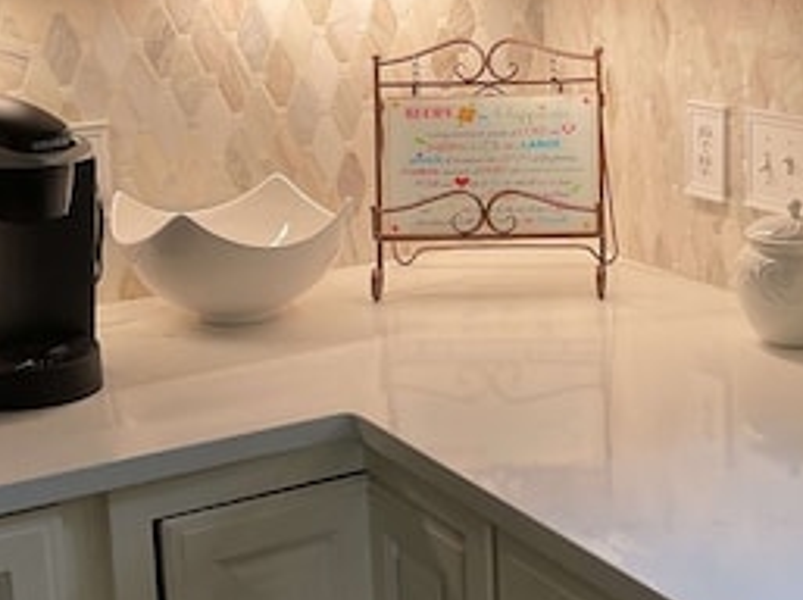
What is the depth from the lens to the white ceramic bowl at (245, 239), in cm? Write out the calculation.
Opposite edges: (110, 242), (349, 216)
Real size parallel to the image plane ~ 28.2 cm
Apparent size = sqrt((349 - 110)**2 + (242 - 216)**2) = 240 px
Focal length ~ 1730 px
Distance = focal length * real size / apparent size = 1730 * 28.2 / 240 = 203.3 cm
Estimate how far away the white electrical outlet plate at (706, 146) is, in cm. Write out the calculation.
Opposite edges: (707, 101), (707, 203)
Real size parallel to the image plane ~ 12.7 cm
Apparent size = 203 - 101 = 102 px
Distance = focal length * real size / apparent size = 1730 * 12.7 / 102 = 215.4 cm
